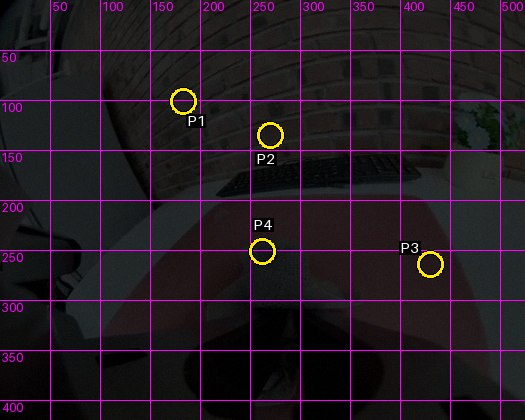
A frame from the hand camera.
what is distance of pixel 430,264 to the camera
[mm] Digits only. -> 92
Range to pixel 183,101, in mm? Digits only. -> 469
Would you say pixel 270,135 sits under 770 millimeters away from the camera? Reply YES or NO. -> YES
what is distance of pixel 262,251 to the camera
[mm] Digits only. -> 129
